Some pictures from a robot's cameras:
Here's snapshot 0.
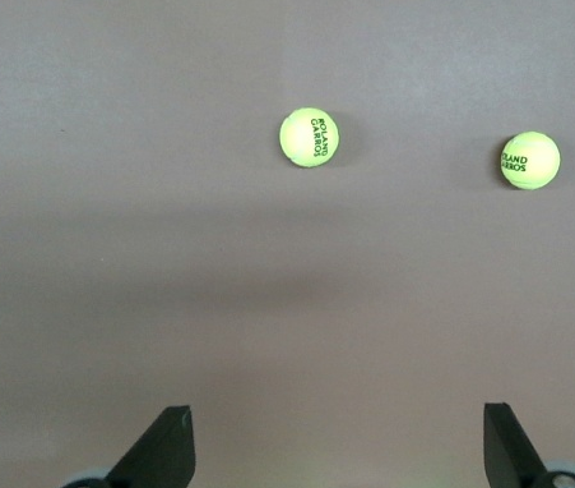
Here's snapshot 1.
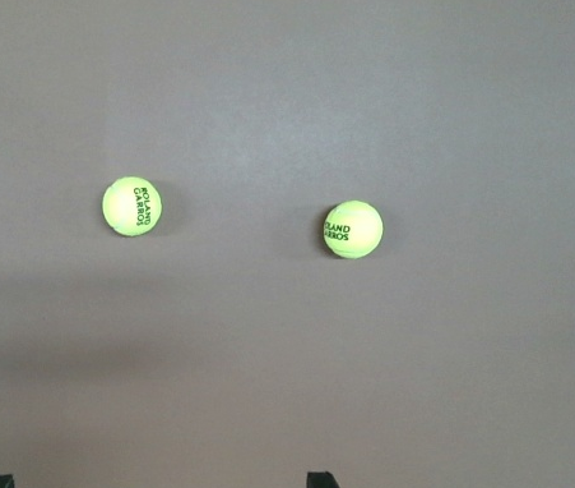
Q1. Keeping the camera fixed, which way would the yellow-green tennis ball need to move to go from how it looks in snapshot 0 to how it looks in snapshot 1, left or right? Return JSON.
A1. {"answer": "left"}

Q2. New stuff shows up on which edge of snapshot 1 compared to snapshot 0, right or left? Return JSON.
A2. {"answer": "right"}

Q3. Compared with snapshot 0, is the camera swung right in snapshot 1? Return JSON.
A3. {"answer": "yes"}

